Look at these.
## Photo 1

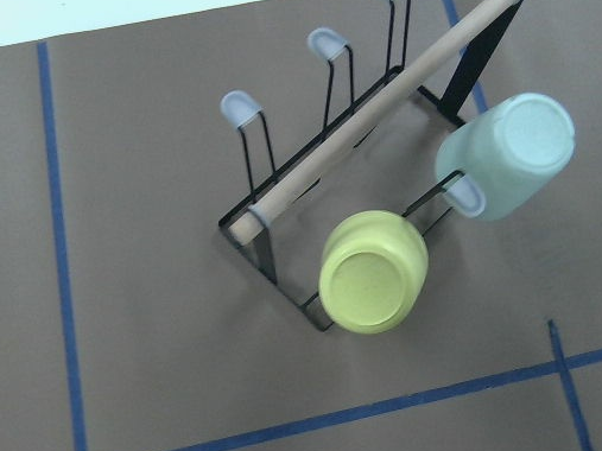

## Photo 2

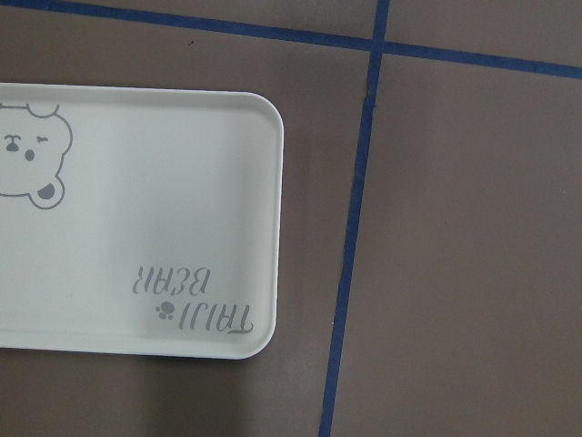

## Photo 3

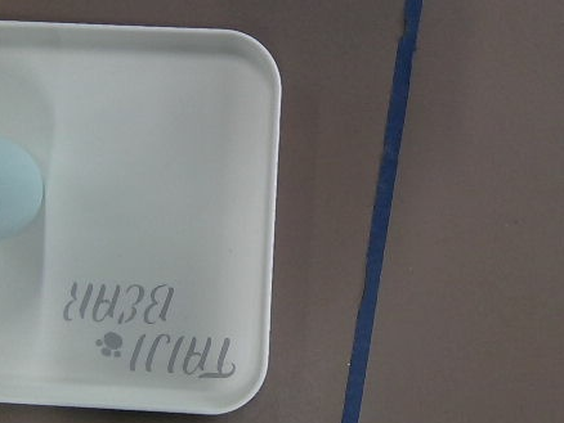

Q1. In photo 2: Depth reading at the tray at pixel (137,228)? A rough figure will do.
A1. 36 centimetres

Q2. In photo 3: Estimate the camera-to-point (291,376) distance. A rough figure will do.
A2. 36 centimetres

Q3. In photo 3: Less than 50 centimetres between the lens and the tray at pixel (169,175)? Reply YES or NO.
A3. YES

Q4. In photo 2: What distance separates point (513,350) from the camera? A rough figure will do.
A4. 36 centimetres

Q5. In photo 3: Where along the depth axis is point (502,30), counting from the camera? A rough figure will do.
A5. 35 centimetres

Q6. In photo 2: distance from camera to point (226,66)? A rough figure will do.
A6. 36 centimetres

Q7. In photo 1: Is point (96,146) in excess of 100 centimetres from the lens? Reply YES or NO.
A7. NO

